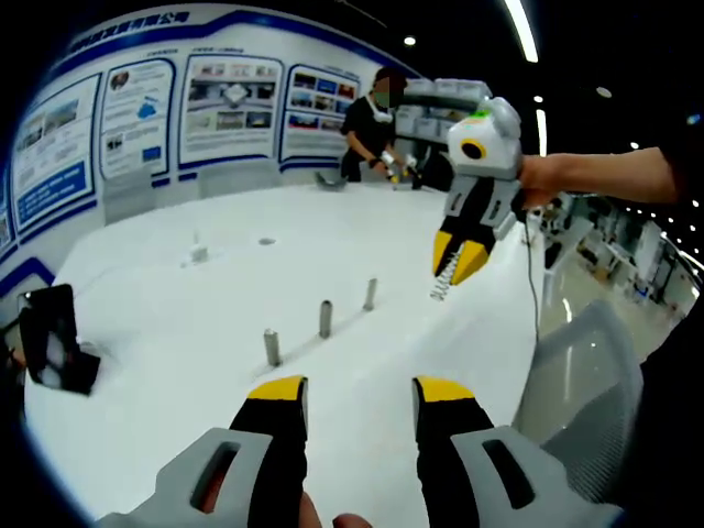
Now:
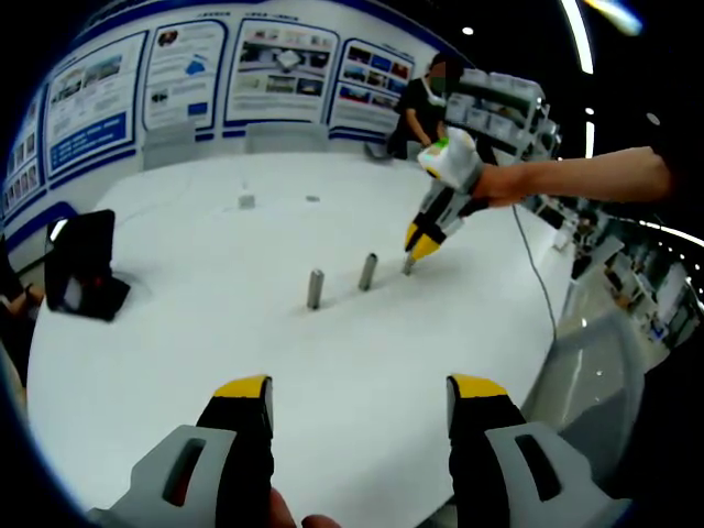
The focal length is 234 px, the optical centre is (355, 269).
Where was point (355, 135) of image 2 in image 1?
[309, 163]
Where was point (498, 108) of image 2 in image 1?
[447, 113]
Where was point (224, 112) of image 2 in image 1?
[178, 155]
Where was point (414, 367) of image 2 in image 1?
[388, 410]
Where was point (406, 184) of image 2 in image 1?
[362, 209]
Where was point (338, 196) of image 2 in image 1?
[291, 234]
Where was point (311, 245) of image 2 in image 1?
[267, 295]
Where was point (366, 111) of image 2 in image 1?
[317, 137]
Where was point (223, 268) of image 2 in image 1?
[183, 332]
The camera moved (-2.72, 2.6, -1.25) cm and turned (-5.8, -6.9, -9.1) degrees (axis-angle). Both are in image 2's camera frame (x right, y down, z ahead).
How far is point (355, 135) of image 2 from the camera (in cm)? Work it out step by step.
Same point in image 1: (309, 163)
Lens distortion: too large to triangulate
Depth by eye ≈ 223.6 cm
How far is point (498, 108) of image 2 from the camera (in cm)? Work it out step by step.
Same point in image 1: (447, 113)
Lens distortion: too large to triangulate
Depth by eye ≈ 244.1 cm
